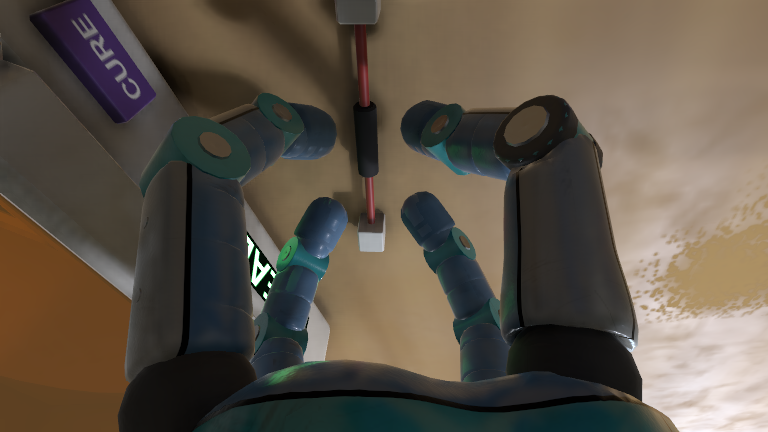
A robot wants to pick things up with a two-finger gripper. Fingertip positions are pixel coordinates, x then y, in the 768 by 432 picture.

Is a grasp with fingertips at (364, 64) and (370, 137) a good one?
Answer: No

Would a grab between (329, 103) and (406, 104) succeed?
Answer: Yes

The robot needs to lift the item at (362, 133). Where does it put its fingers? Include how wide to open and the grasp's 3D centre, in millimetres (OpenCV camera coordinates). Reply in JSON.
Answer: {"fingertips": [[333, 149], [406, 150]], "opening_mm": 30, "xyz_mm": [-6, -26, 148]}

